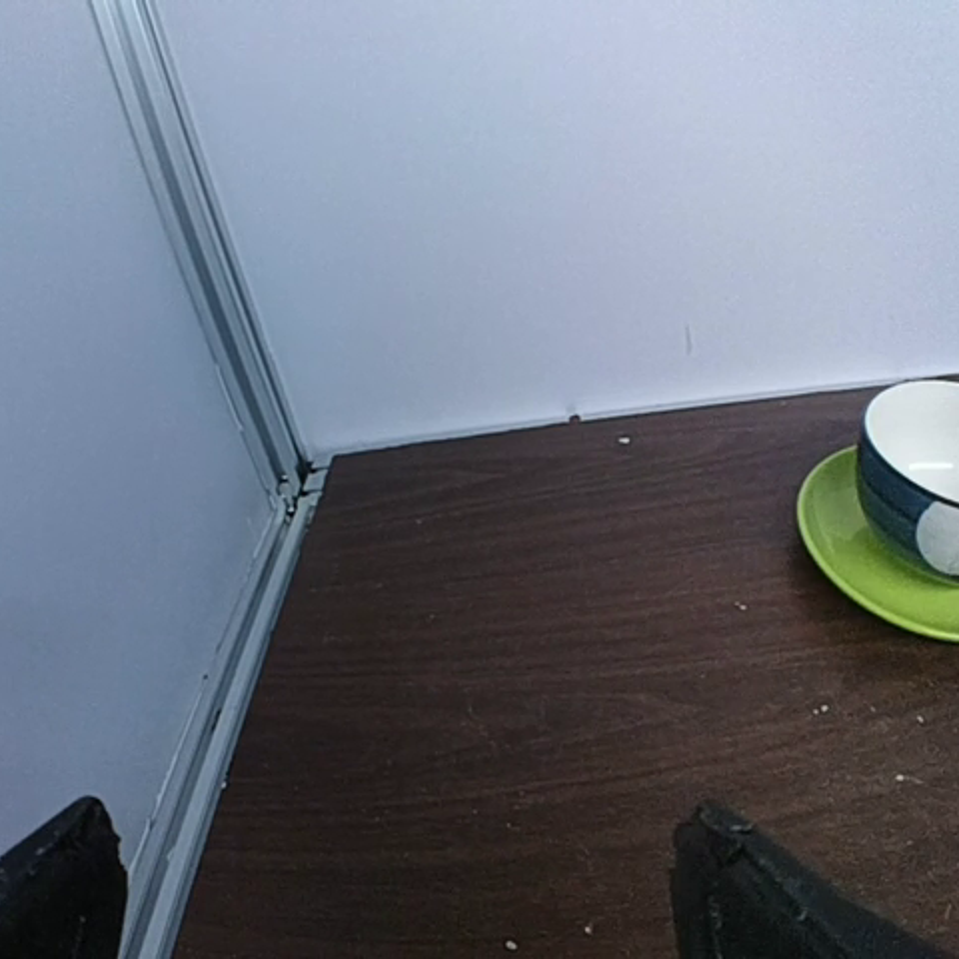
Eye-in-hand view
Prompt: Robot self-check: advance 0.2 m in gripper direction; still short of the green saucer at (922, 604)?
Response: no

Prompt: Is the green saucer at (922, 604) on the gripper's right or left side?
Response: right

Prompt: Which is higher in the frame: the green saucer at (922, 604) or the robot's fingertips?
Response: the green saucer at (922, 604)

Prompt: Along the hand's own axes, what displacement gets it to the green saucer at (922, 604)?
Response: right 0.235 m, then down 0.052 m, then forward 0.133 m

